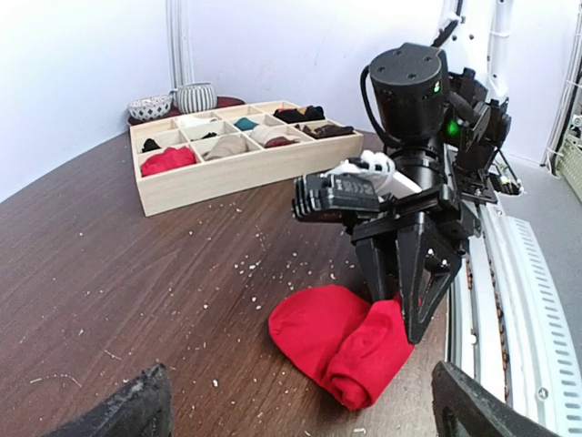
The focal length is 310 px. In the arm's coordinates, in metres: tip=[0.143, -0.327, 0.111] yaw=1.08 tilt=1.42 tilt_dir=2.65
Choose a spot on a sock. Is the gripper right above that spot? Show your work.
Sock: pixel (310, 323)
Going straight down, the gripper lands: below the picture
Error right in the picture ≈ 0.006 m
Error up in the picture ≈ 0.094 m
Picture right, in the arm's axes = (cos(yaw), sin(yaw)) = (cos(1.08), sin(1.08)) = (0.471, 0.882)
Picture up, in the arm's axes = (-sin(yaw), cos(yaw)) = (-0.882, 0.471)
Move = error right × picture right + error up × picture up = 0.006 × (0.471, 0.882) + 0.094 × (-0.882, 0.471) = (-0.080, 0.050) m
Goal = tip + move = (0.143, -0.327) + (-0.080, 0.050) = (0.063, -0.277) m
Length of the move = √((-0.080)² + 0.050²) = 0.094 m
Lined up (within 0.02 m)? 0.094 ≥ 0.02, so no
